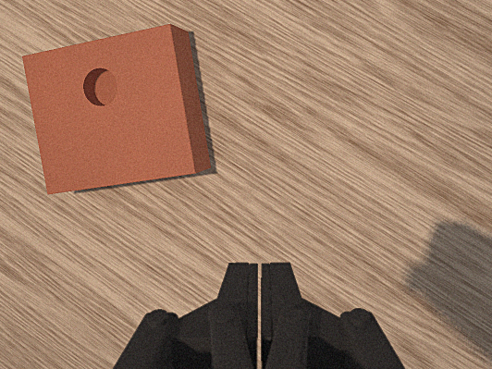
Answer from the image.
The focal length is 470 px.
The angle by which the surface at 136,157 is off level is 0 degrees.
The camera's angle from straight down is 17 degrees.
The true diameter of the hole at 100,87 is 30 mm.
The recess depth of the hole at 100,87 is 15 mm.
